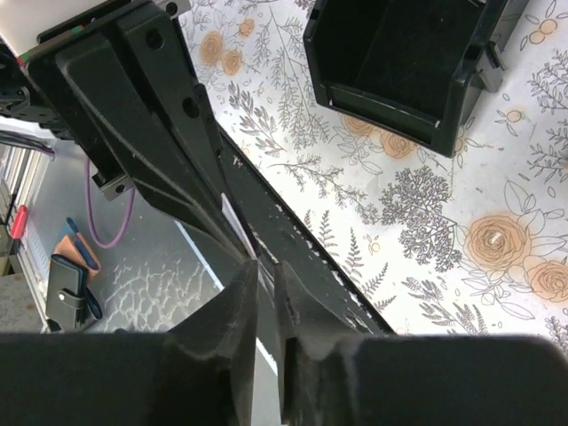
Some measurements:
**State how much farther from the camera the spot at pixel (298, 89) is than the spot at pixel (461, 89). Answer in cm.**
~15.4 cm.

**how far away is the spot at pixel (548, 280) from the spot at pixel (50, 102)
Answer in cm.**
~30.9 cm.

**Distance of the spot at pixel (548, 280) from the lens (cm)?**
~26.1 cm.

**Give the depth of the spot at pixel (222, 227) relative to the camera. Answer in cm.**
~18.7 cm.

